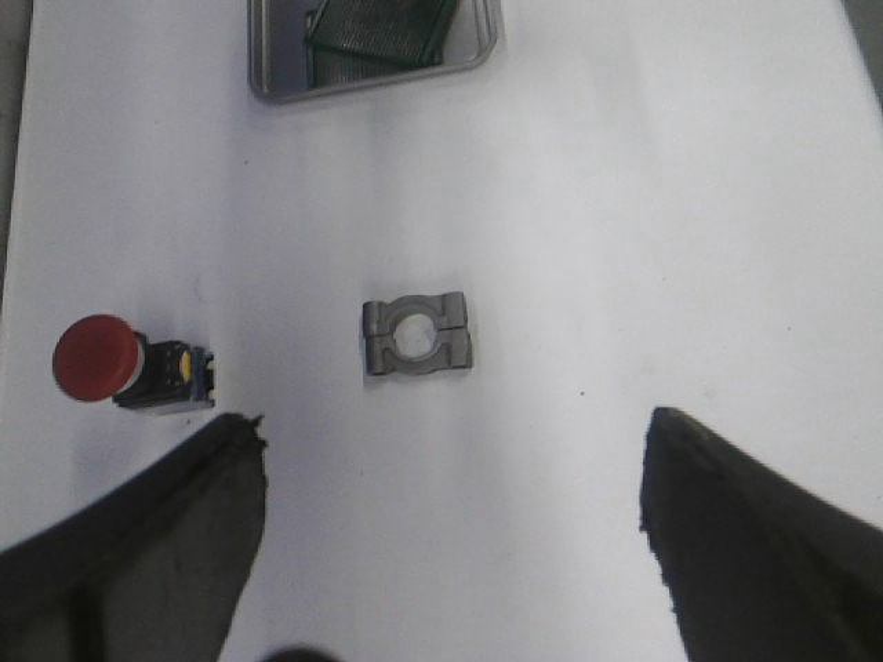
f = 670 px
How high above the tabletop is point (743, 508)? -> Its height is 9.3 inches.
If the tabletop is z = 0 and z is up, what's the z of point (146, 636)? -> Its height is 9.8 inches.
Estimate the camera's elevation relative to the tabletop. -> The camera is at 12.9 inches.
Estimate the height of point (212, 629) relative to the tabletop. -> It's 9.1 inches up.
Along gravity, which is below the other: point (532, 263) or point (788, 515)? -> It's point (532, 263).
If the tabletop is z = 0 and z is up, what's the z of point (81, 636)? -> It's 10.3 inches up.
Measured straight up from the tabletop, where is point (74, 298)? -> It's 0.0 inches up.
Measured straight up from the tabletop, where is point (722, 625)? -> Its height is 8.9 inches.
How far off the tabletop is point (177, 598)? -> Its height is 9.6 inches.
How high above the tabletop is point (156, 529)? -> It's 9.9 inches up.
